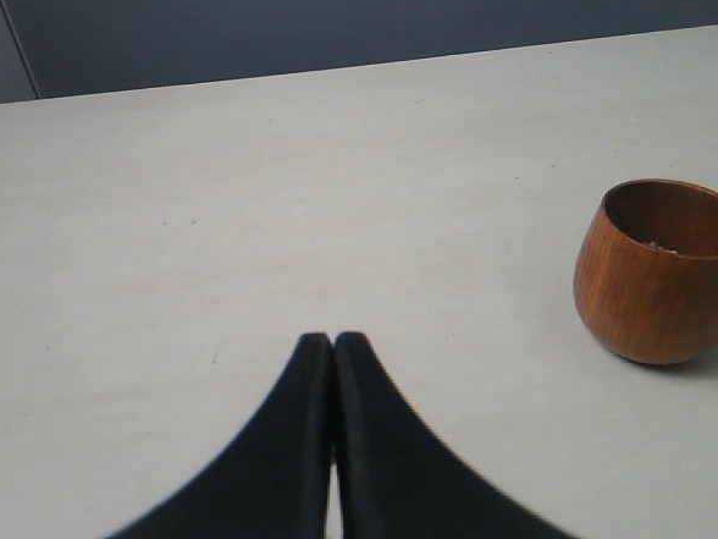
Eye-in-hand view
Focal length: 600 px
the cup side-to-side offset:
right: 14.4 cm
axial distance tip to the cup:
14.7 cm
